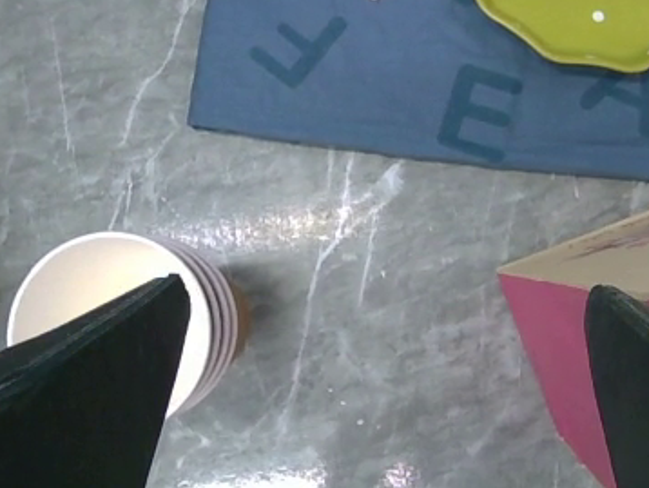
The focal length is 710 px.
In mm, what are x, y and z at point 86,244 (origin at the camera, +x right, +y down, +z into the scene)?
(-102, 0, 320)

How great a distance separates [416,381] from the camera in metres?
0.43

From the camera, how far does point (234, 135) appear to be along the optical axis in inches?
17.80

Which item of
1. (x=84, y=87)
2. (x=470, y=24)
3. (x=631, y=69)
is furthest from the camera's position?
(x=84, y=87)

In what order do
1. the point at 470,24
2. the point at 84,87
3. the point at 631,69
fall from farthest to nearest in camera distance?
the point at 84,87 > the point at 470,24 > the point at 631,69

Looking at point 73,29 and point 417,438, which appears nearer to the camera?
point 417,438

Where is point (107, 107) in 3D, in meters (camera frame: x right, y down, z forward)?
(-0.136, -0.087, 0.466)

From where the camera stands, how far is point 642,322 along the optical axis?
0.11 metres

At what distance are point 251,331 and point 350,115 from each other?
0.15 m

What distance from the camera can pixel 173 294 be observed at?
14.7 centimetres

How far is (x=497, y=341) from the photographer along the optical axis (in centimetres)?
42.5

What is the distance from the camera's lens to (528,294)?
342 millimetres

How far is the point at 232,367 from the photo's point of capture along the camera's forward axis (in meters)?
0.44

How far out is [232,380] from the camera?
0.44 m

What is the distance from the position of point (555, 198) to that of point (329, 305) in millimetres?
155

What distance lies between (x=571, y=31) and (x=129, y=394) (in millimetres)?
385

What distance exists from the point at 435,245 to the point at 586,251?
0.398ft

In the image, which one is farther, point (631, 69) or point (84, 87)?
point (84, 87)

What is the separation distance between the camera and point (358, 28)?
445 mm

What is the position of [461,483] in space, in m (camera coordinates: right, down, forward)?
(0.082, 0.143, 0.422)

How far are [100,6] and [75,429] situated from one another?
0.42 m

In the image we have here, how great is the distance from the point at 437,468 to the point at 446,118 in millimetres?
213

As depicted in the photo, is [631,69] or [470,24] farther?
[470,24]
